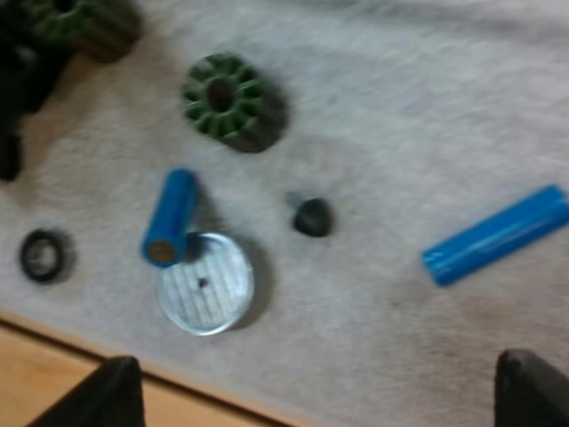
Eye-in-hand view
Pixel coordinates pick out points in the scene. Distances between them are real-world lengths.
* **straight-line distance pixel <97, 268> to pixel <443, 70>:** 20cm
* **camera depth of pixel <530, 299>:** 27cm
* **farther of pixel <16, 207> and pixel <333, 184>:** pixel <16, 207>
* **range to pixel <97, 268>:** 33cm
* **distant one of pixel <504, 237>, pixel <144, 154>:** pixel <144, 154>
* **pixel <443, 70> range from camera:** 28cm
